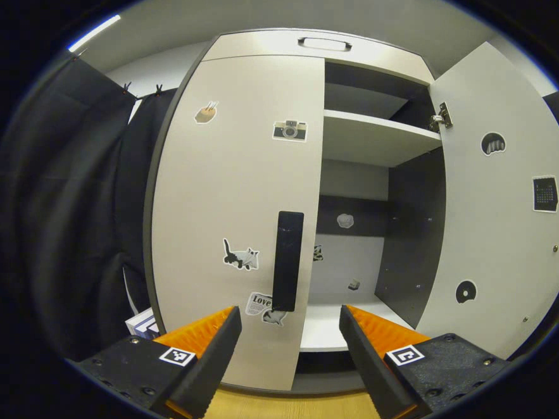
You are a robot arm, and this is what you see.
Which sits further from the lens, point <186, 120> or the shelves seen at <375, 137>? The shelves seen at <375, 137>
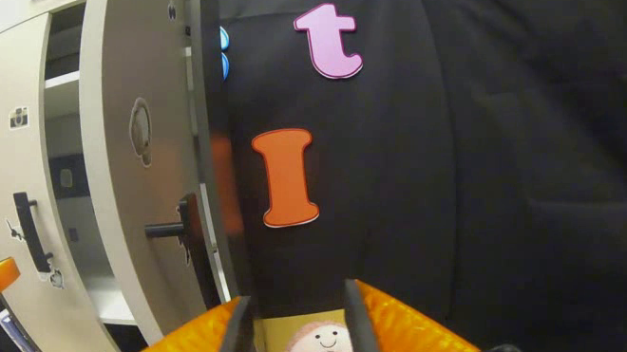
Which sits further from the lens, point <480, 94> or point <170, 164>? Point <480, 94>
